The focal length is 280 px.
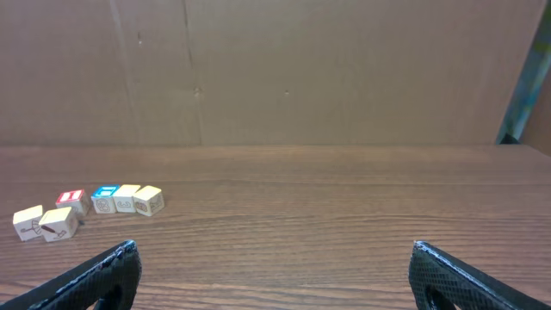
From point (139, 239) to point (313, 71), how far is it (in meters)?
0.427

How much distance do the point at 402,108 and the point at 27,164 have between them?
79.2 centimetres

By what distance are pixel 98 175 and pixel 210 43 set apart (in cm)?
33.2

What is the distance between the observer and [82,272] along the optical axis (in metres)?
0.069

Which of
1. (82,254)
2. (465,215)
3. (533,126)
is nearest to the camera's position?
(82,254)

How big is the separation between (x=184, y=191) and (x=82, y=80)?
35.8cm

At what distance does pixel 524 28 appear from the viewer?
1.691 feet

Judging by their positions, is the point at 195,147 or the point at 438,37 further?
the point at 195,147

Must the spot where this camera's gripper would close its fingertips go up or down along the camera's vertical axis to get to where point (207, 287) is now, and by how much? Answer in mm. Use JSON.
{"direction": "down", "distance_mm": 109}

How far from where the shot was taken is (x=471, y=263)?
1.049 ft

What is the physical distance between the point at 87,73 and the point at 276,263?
0.556 meters

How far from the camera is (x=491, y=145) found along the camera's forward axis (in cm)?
61.4

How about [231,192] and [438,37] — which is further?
[438,37]

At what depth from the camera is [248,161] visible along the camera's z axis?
568 mm

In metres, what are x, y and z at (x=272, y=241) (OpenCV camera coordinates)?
(-0.001, 0.114, 0.362)

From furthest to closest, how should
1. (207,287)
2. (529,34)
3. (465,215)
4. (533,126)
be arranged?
(533,126) > (529,34) > (465,215) > (207,287)

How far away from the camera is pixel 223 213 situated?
41.4 centimetres

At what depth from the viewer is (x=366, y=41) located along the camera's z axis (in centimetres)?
53.4

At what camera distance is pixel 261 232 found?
378 mm

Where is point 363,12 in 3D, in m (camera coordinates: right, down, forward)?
(0.167, -0.260, 0.511)

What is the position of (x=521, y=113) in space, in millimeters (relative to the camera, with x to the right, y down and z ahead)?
(542, -88, 603)

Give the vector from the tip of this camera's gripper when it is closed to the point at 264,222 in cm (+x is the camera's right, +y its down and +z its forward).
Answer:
(-1.1, 6.3, 30.1)

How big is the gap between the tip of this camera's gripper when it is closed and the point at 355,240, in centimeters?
29.5

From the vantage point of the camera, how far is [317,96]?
586 millimetres

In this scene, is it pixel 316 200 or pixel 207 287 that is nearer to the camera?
pixel 207 287

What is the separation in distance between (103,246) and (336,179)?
36.7 centimetres

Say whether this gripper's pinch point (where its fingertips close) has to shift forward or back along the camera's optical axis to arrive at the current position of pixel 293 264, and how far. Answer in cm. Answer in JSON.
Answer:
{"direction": "forward", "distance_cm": 23.1}
